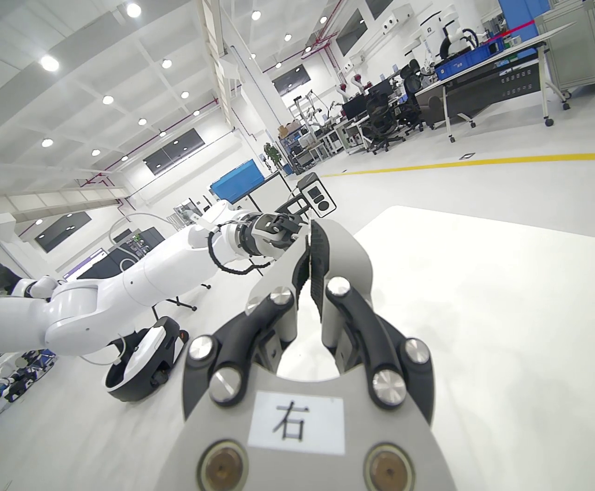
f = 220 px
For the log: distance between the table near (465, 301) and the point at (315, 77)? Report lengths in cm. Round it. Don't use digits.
Eight hundred forty-five centimetres.
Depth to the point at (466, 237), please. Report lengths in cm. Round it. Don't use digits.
Forty centimetres.
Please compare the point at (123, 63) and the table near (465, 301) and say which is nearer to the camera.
The table near (465, 301).
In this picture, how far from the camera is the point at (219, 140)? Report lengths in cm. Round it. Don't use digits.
Six hundred eighty-seven centimetres.
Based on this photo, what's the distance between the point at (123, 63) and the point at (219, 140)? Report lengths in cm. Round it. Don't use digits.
Three hundred thirty-four centimetres.
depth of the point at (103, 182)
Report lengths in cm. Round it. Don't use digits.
Six hundred twenty-eight centimetres.
